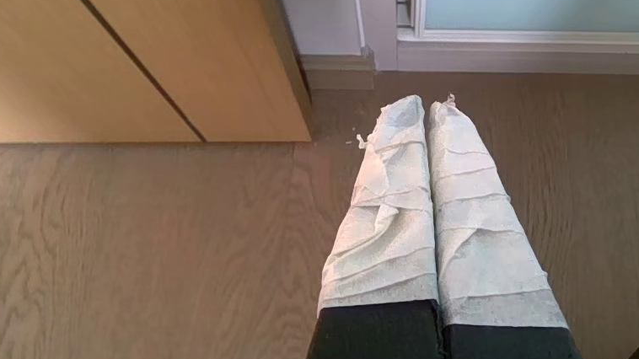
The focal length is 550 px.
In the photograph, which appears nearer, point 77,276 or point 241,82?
point 241,82

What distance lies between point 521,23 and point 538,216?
0.856ft

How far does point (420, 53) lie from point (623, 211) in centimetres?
35.2

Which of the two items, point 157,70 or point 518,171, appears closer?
point 157,70

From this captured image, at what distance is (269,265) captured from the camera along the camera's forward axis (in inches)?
29.00

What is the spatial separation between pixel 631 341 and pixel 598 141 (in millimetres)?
266

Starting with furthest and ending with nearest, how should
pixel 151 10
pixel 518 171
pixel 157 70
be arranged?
pixel 518 171, pixel 157 70, pixel 151 10

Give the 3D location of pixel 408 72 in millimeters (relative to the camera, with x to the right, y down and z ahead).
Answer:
(133, -162, 814)

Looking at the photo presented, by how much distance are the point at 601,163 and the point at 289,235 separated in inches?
17.29

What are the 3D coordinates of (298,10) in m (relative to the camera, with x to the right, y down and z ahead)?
(-0.026, -0.205, 0.662)

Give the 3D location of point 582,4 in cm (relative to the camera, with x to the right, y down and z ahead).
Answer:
(33.5, -22.3, 66.5)

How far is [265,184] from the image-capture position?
30.60 inches

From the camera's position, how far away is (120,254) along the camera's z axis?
765 mm

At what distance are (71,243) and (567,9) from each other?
2.388ft

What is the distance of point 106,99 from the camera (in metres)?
0.68

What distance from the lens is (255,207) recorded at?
0.77m

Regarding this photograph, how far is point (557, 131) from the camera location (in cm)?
75.7

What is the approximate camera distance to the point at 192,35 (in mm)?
532

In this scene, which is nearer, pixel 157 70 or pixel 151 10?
pixel 151 10

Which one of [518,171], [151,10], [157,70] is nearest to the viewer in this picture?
[151,10]

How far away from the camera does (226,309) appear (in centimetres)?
72.2

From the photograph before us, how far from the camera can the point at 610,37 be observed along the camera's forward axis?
0.72 meters

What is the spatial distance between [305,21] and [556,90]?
38.3cm
